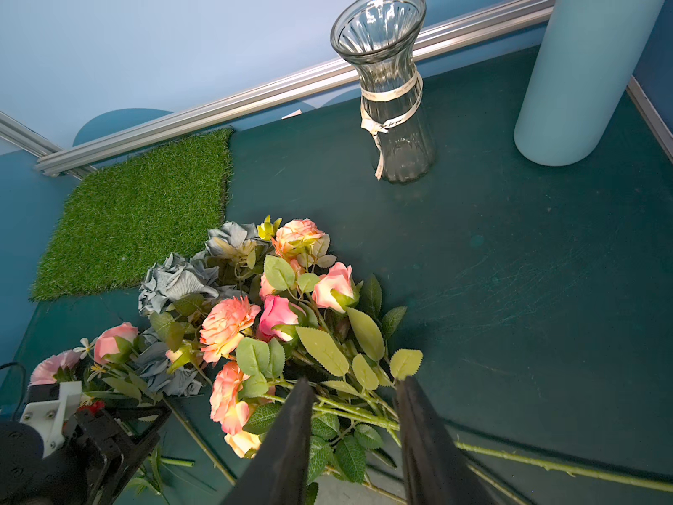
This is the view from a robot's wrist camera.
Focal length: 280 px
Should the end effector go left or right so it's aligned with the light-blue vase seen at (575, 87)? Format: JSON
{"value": "right"}
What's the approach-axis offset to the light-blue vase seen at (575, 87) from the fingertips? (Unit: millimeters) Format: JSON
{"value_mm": 269}
